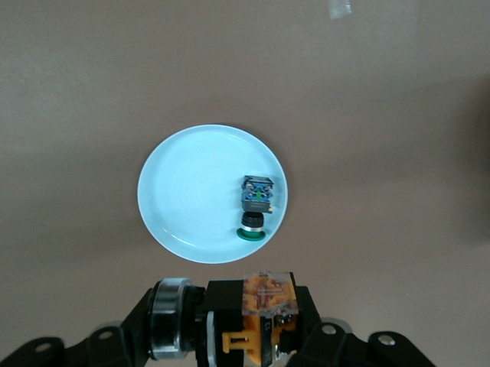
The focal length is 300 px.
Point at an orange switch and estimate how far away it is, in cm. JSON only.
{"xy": [264, 302], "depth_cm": 12.6}
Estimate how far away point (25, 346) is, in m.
0.10
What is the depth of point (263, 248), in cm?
42.0
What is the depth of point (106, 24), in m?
0.32
